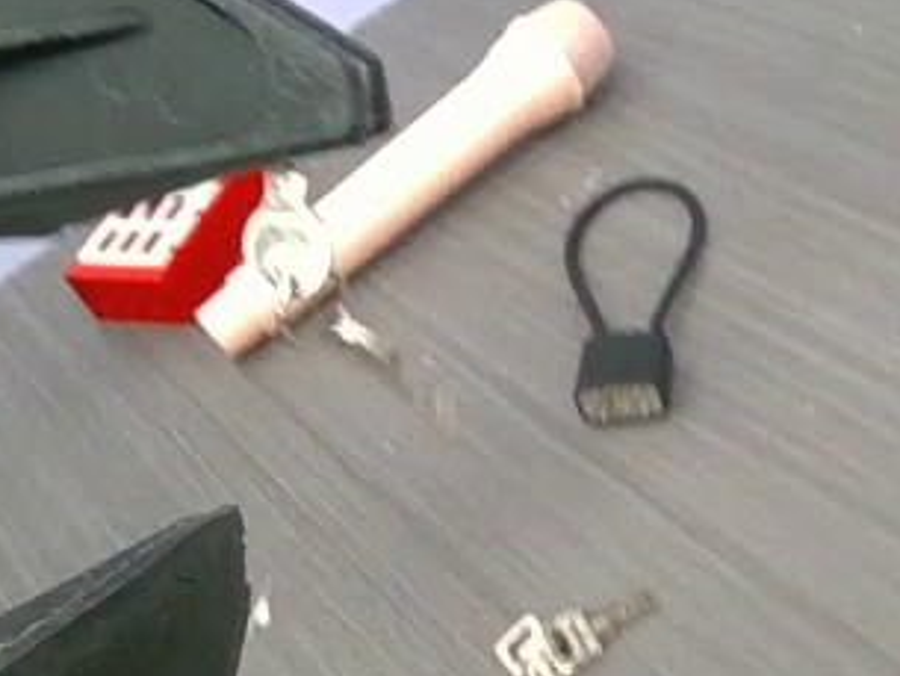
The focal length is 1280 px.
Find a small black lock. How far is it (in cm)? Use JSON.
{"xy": [624, 376], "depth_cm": 47.4}
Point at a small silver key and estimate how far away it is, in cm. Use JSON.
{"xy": [544, 645], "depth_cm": 42.8}
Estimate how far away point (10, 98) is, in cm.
19.3
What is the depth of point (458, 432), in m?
0.51
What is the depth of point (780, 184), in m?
0.55
